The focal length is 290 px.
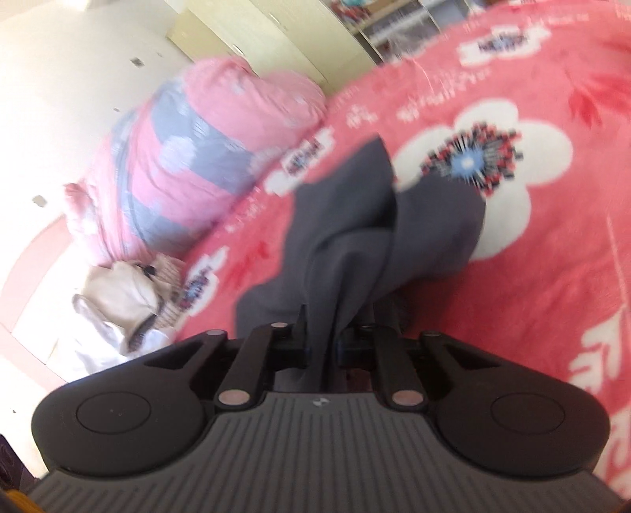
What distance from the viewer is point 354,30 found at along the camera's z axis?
60.58 inches

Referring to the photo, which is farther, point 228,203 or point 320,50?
point 320,50

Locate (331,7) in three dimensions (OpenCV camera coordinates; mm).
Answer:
(78, -1609, 1531)

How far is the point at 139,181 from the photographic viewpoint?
0.730 m

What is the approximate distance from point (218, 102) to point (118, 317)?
61.4 centimetres

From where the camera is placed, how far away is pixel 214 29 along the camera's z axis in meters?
1.580

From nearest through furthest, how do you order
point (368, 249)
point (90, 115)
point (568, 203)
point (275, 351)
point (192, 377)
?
point (192, 377), point (275, 351), point (368, 249), point (568, 203), point (90, 115)

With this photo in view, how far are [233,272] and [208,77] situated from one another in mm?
593

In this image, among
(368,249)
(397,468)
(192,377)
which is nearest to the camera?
(397,468)

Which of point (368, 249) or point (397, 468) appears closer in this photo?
point (397, 468)

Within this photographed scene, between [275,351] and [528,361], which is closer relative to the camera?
[275,351]

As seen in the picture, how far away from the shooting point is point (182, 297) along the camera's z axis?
0.646 metres

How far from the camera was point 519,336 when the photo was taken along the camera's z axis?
0.139 meters

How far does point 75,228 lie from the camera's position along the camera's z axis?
721 millimetres

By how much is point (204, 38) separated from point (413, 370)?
93.42 inches

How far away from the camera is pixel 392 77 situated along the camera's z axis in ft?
2.266

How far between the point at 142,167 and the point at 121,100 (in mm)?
1129

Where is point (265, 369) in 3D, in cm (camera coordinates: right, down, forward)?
(-1.4, 3.2, 7.0)

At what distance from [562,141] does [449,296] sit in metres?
0.196

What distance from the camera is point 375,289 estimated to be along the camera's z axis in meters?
0.116

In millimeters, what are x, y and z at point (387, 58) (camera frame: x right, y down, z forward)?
(434, -1187, 1588)

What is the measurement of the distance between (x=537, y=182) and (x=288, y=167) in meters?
0.631

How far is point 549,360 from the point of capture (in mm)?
114
